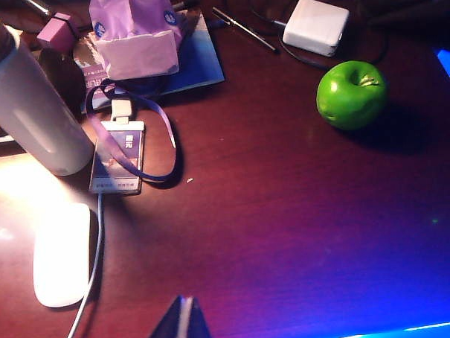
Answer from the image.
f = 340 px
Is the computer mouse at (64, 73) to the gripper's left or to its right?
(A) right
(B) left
(B) left
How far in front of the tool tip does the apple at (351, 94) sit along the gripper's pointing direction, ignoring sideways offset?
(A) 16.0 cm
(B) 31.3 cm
(B) 31.3 cm
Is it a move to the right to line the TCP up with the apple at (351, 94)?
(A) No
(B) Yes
(B) Yes
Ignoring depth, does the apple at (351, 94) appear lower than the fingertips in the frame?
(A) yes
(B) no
(B) no
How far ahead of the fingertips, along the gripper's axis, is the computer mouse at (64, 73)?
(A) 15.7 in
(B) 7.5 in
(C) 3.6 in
(A) 15.7 in
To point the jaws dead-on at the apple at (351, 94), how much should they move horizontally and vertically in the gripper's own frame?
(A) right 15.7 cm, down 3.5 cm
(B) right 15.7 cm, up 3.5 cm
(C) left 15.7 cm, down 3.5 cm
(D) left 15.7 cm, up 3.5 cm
(A) right 15.7 cm, down 3.5 cm
